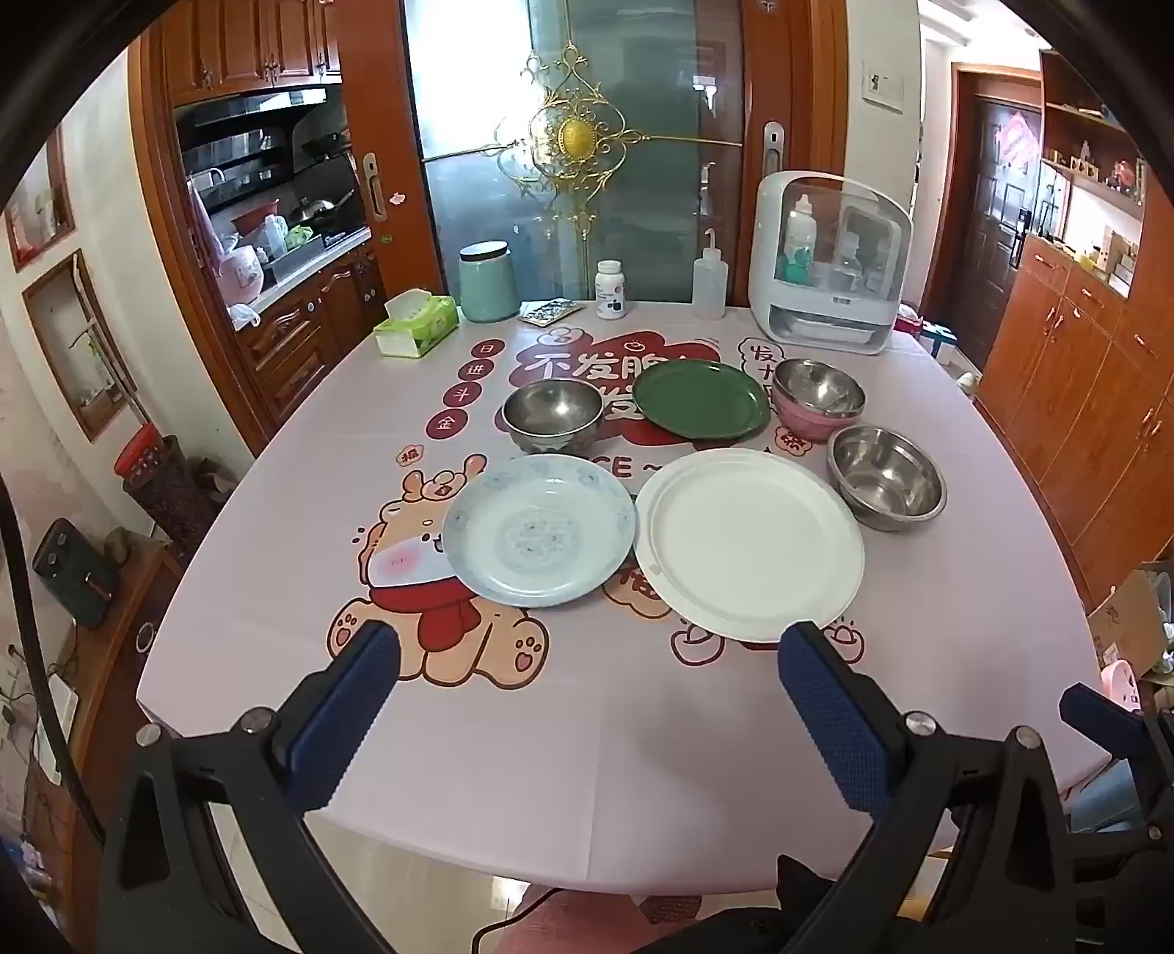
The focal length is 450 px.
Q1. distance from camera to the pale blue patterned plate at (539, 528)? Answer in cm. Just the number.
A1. 42.8

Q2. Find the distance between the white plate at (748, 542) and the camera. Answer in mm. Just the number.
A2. 407

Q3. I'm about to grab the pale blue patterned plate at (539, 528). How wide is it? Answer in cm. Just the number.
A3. 17.9

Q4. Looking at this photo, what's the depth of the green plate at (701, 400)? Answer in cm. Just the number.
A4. 56.0

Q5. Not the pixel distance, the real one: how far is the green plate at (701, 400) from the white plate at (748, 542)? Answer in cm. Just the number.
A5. 22.8

